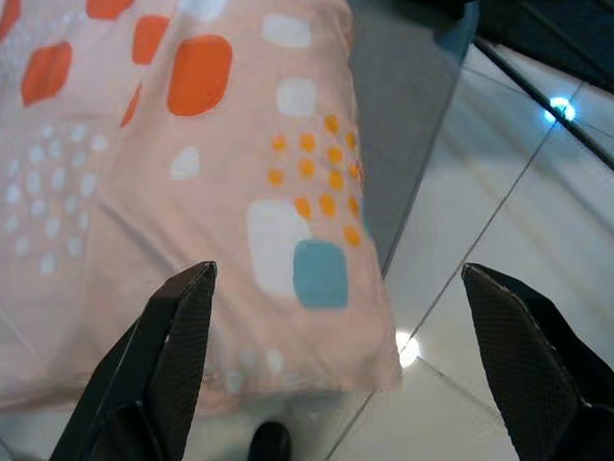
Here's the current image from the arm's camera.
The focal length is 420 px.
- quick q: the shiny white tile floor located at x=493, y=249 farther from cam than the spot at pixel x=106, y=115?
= Yes
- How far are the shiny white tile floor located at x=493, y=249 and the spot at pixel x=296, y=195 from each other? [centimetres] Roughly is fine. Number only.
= 61
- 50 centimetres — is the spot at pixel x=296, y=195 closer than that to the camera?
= Yes
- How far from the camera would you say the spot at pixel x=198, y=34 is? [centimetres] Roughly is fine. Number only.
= 35
